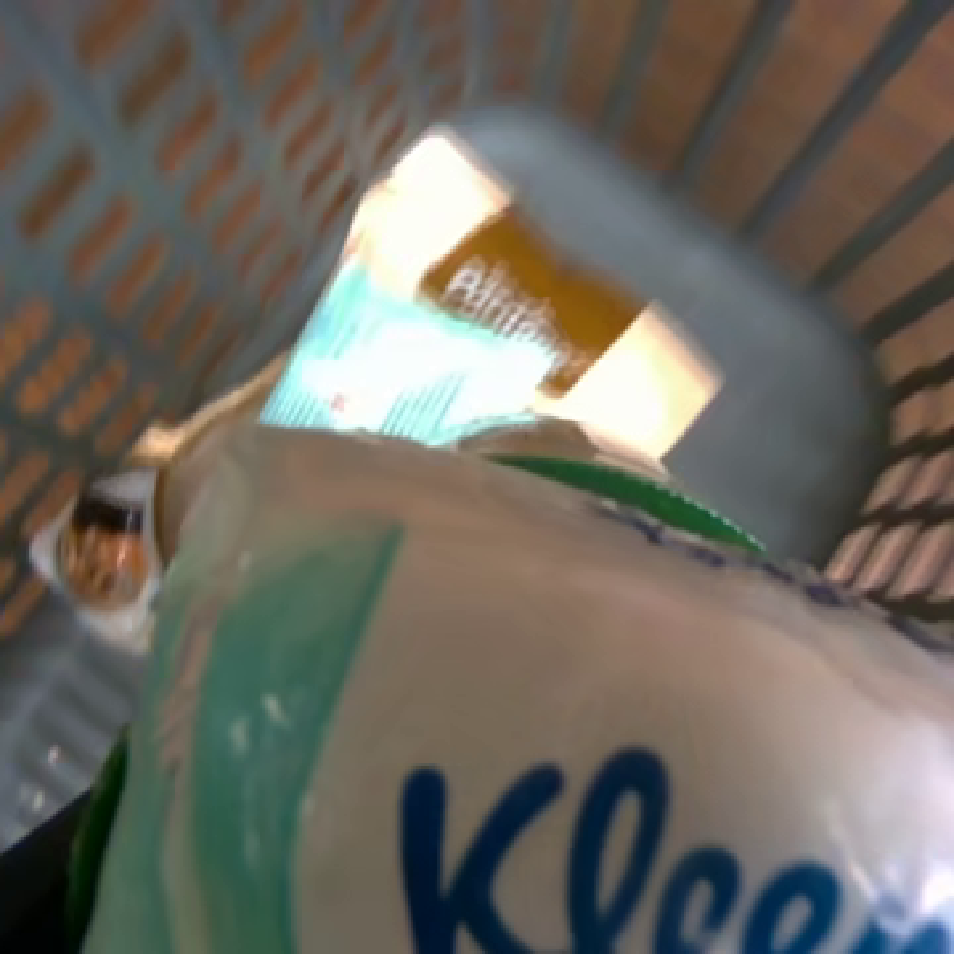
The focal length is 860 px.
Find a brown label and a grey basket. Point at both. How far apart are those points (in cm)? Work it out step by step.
Brown label: at (499, 282), depth: about 31.8 cm
Grey basket: at (11, 194), depth: about 18.4 cm
Gap in the image plane: about 10.3 cm
Depth gap = 31.8 - 18.4 = 13.4 cm
Total distance = sqrt(gap in the image plane^2 + depth gap^2) = sqrt(10.3^2 + 13.4^2) = 16.9 cm
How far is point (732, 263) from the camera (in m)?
0.350
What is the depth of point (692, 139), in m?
0.315
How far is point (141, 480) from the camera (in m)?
0.283
